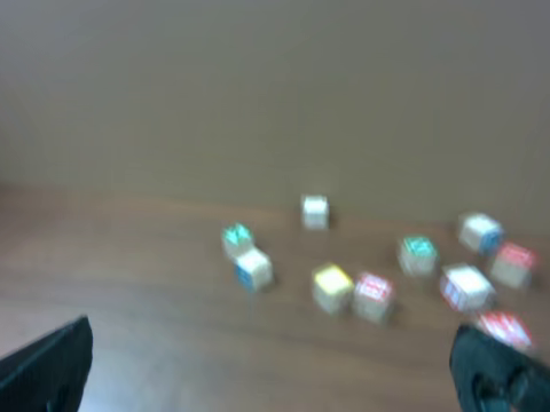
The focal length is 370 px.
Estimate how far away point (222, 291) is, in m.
0.438
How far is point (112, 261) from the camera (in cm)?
50.0
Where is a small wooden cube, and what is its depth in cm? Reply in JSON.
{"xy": [332, 280], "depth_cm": 39.6}
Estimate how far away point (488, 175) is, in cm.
46.3
